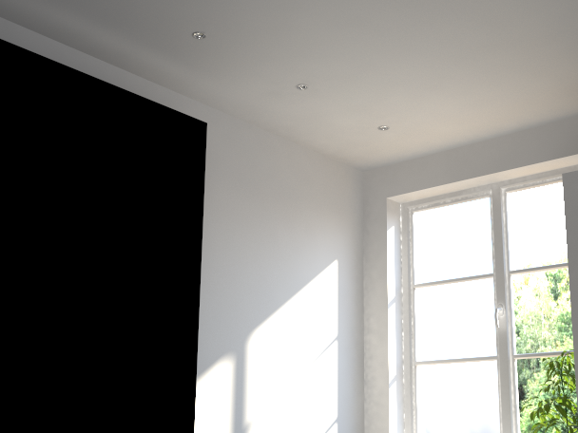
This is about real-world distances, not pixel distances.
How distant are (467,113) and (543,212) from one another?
27.3 ft

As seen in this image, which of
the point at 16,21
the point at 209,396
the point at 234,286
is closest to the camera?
the point at 16,21

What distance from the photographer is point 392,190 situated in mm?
5151

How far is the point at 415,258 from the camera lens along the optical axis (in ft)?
16.9

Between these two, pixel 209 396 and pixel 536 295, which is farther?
pixel 536 295

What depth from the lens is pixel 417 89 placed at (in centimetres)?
417

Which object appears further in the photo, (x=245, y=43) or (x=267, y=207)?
(x=267, y=207)

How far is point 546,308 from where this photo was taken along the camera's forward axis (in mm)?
11879

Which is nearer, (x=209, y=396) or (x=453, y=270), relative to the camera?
(x=209, y=396)

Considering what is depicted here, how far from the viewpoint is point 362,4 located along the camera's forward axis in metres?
3.40

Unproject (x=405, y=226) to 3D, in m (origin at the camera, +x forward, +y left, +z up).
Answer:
(5.22, -0.72, -0.06)

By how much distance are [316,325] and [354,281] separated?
47 centimetres

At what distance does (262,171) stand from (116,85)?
40.0 inches

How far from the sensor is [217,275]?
13.8 ft

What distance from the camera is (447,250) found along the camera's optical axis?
502cm

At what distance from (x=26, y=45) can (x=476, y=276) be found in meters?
2.74

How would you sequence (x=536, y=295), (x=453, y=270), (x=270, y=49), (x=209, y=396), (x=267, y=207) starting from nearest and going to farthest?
(x=270, y=49), (x=209, y=396), (x=267, y=207), (x=453, y=270), (x=536, y=295)

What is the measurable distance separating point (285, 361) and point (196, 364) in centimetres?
85

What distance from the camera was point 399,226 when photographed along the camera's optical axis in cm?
522

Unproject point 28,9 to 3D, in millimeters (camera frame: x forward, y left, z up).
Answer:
(3455, 1067, 851)

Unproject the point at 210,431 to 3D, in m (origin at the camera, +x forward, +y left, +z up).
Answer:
(3.99, 0.38, -1.03)

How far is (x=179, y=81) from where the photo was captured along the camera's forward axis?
4.10 metres

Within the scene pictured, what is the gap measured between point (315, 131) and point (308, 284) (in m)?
0.85
